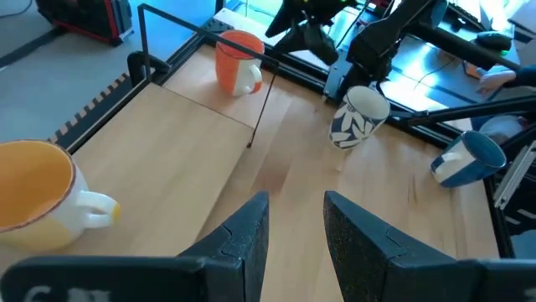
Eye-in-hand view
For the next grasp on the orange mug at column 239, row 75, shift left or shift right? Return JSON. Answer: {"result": "left"}
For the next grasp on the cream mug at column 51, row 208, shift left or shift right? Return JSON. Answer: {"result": "left"}
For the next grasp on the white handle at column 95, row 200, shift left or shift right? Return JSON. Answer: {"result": "left"}
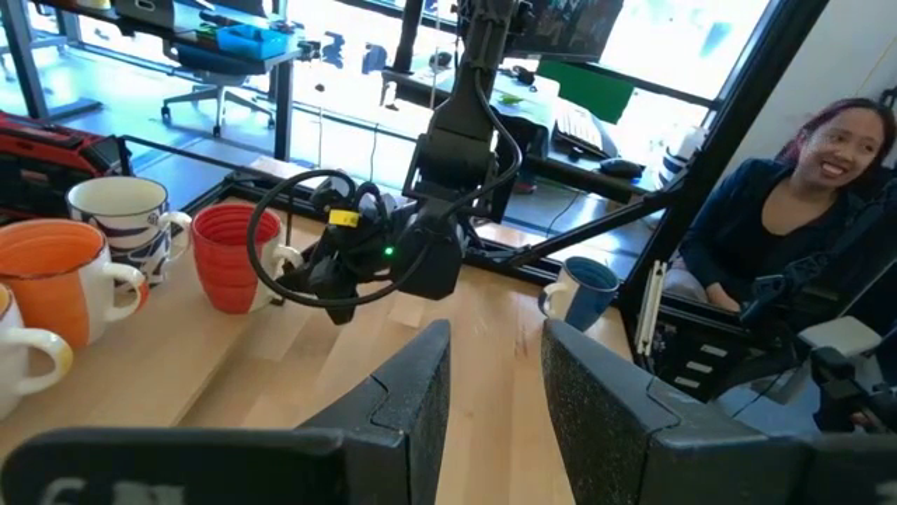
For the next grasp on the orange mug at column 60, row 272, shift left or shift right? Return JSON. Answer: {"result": "left"}
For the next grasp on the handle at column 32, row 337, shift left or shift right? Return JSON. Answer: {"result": "left"}
